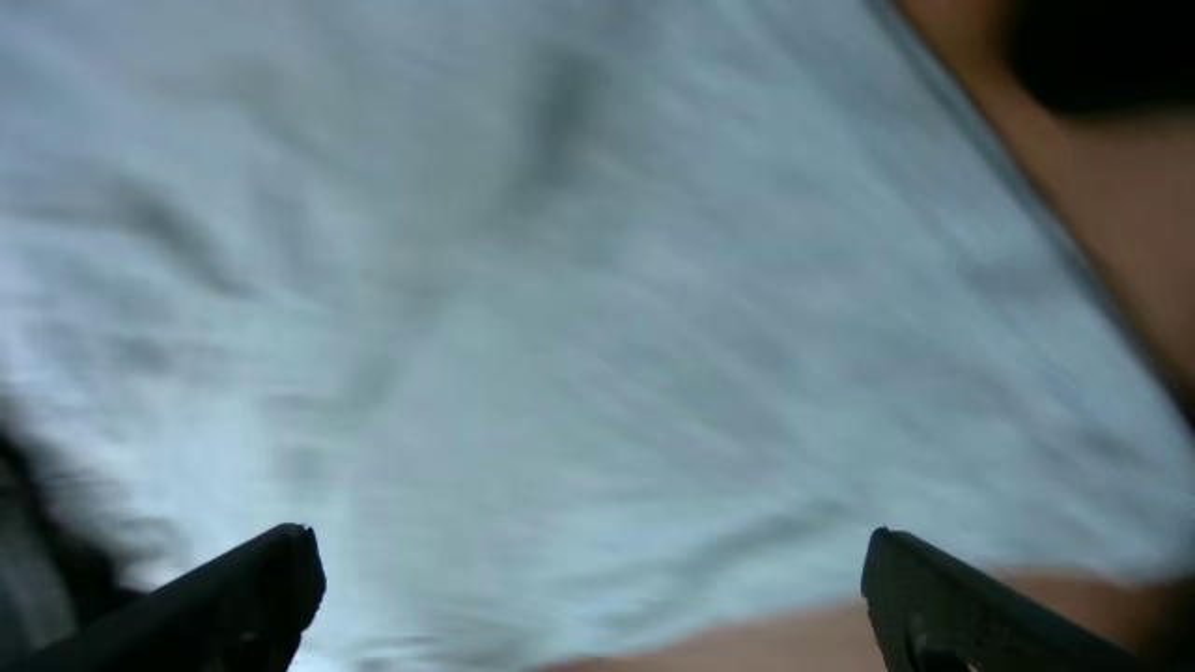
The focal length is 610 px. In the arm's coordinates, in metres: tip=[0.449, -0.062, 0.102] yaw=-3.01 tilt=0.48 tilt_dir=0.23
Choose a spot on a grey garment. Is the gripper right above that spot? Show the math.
Grey garment: at (557, 292)
Where the gripper would land: (762, 301)
Offset right in the picture ≈ -0.072 m
Offset up in the picture ≈ -0.011 m
Picture right, in the arm's axes = (cos(yaw), sin(yaw)) = (cos(-3.01), sin(-3.01)) = (-0.991, -0.131)
Picture up, in the arm's axes = (-sin(yaw), cos(yaw)) = (0.131, -0.991)
Move = offset right × picture right + offset up × picture up = -0.072 × (-0.991, -0.131) + (-0.011) × (0.131, -0.991) = (0.070, 0.020) m
Target = tip + move = (0.449, -0.062) + (0.070, 0.020) = (0.519, -0.042) m
Length of the move = √(0.070² + 0.020²) = 0.073 m
Lined up (within 0.02 m)? 0.073 ≥ 0.02, so no
